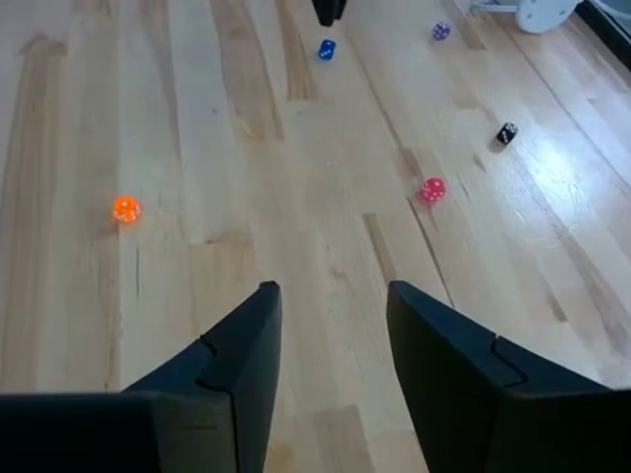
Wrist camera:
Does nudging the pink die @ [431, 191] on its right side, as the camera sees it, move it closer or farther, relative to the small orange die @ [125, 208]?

closer

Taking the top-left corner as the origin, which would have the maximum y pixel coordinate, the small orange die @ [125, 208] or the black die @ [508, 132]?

the small orange die

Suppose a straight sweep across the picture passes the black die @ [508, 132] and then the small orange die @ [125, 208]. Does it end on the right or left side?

left

